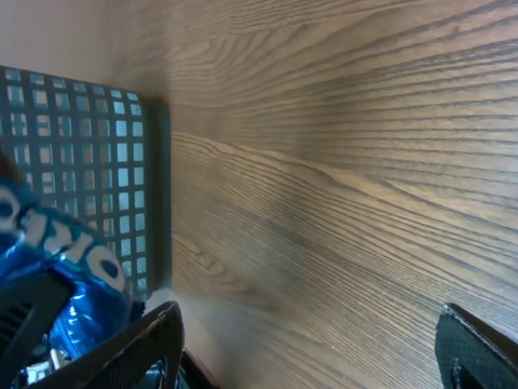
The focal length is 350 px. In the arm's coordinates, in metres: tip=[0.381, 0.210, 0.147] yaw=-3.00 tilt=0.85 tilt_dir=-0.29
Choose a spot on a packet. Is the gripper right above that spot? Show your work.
Packet: pixel (30, 271)
Spot straight below the gripper: (503, 233)
Gap right in the picture ≈ -0.133 m
Gap up in the picture ≈ -0.008 m
Picture right, in the arm's axes = (cos(yaw), sin(yaw)) = (cos(-3.00), sin(-3.00)) = (-0.990, -0.141)
Picture up, in the arm's axes = (-sin(yaw), cos(yaw)) = (0.141, -0.990)
Move = gap right * picture right + gap up * picture up = -0.133 * (-0.990, -0.141) + (-0.008) * (0.141, -0.990) = (0.131, 0.027) m
New position = tip + move = (0.381, 0.210) + (0.131, 0.027) = (0.512, 0.237) m
Distance to move = sqrt(0.131^2 + 0.027^2) = 0.134 m
Lined up (within 0.02 m)? 0.134 >= 0.02, so no
